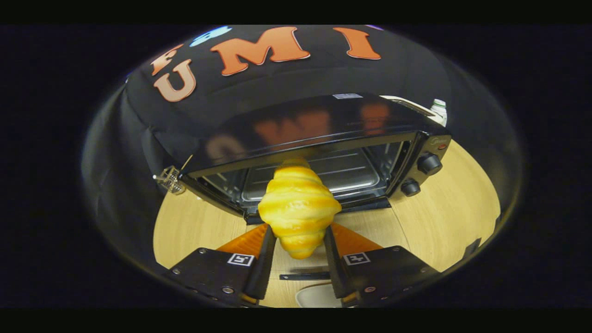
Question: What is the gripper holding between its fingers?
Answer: It is holding a yellow croissant.

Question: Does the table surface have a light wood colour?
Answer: Yes, it does.

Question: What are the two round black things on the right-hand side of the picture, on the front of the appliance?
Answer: They are control knobs.

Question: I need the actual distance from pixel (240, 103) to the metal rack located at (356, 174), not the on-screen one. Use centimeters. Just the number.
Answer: 70.0

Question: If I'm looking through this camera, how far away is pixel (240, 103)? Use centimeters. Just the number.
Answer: 65.8

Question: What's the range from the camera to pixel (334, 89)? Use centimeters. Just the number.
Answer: 61.8

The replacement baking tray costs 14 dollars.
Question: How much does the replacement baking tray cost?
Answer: 14 dollars

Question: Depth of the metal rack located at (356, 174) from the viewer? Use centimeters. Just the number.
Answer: 26.0

